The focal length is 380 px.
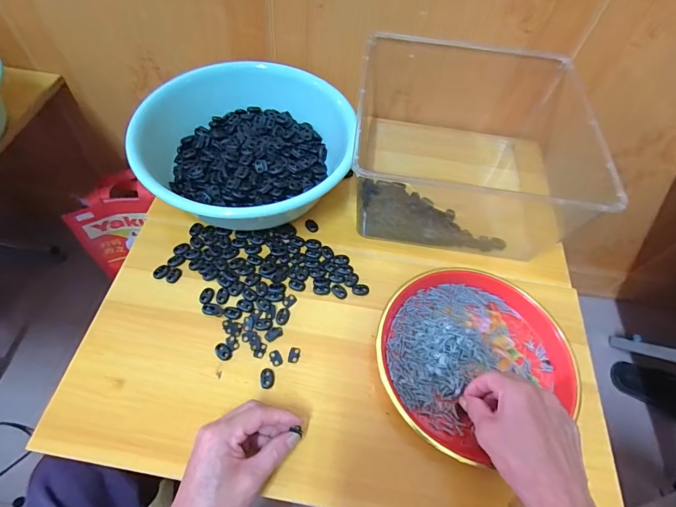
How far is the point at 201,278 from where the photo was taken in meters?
0.474

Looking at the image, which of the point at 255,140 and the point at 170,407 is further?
the point at 255,140

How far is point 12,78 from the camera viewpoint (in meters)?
0.512

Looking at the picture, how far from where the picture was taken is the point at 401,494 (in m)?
0.379

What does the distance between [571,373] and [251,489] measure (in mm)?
357

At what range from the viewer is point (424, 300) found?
48.4 cm

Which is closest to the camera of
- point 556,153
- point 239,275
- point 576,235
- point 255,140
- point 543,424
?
point 543,424

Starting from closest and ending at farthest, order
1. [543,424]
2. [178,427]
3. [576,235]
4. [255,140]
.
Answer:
[543,424] < [178,427] < [255,140] < [576,235]

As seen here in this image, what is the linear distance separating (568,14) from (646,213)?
0.473 metres

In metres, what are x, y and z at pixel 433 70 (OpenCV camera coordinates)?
(0.143, -0.276, 0.586)

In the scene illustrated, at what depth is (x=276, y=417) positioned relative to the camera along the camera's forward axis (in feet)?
1.179

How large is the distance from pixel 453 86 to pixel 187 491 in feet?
2.031

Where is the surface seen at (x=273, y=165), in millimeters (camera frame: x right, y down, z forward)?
(-92, -124, 534)

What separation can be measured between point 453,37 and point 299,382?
509 mm

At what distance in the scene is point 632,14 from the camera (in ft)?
1.614

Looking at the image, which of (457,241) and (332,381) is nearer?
(332,381)

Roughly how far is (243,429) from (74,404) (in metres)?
0.193

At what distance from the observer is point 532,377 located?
1.476 feet

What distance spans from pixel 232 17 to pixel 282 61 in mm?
91

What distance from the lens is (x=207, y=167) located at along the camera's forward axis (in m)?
0.527

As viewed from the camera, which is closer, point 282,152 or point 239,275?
point 239,275

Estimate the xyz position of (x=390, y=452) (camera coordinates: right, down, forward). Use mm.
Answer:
(52, 203, 395)

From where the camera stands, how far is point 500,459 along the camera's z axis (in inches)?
13.24
